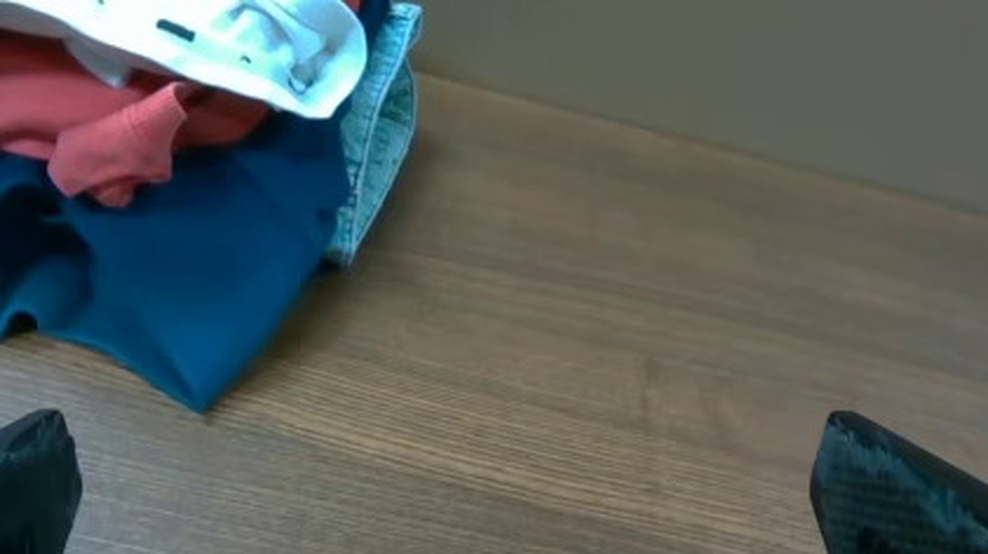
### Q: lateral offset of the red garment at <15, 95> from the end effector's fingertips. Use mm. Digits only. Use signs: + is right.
-164

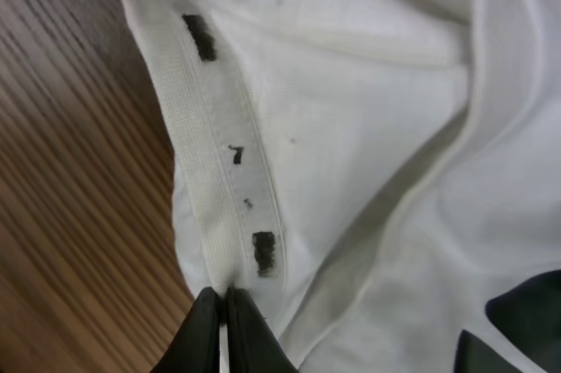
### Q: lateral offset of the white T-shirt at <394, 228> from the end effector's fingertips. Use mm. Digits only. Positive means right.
63

